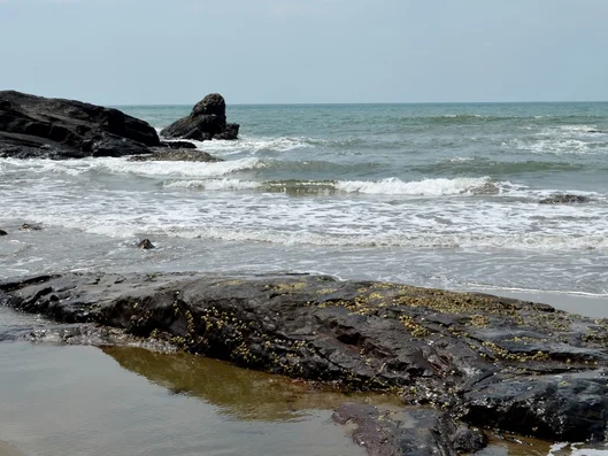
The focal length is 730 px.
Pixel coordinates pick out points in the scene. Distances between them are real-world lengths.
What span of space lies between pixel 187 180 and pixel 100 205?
606cm

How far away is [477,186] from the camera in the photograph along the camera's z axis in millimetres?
21123

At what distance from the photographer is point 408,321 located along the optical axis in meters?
5.90

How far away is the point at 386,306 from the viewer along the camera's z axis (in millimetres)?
6165

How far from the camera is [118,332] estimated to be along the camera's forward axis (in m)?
7.05

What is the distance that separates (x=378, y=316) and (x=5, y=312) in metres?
4.25

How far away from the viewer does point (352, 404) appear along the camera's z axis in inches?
200

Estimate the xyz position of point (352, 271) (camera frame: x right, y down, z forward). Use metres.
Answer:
(0.67, 0.61, 10.15)

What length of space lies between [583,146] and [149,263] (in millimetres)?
29924

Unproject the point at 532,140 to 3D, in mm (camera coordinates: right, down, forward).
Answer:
(12638, -4827, 40527)

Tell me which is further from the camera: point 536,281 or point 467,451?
point 536,281

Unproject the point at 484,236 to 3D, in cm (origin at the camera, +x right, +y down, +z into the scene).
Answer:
(314, 14, 1277)

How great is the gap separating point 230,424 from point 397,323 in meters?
1.65

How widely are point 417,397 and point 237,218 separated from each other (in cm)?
1053

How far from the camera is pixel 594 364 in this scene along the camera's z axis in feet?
17.2

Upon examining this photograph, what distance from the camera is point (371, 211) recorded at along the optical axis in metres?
16.3

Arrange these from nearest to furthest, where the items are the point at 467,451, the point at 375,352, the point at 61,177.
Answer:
the point at 467,451 < the point at 375,352 < the point at 61,177

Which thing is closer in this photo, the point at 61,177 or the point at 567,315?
the point at 567,315

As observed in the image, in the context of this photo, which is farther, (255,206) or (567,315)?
(255,206)

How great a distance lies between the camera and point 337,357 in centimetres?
574

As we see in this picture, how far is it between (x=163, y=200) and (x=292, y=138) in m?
30.8

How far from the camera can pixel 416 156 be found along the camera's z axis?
3225 cm

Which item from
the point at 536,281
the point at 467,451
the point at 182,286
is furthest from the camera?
the point at 536,281
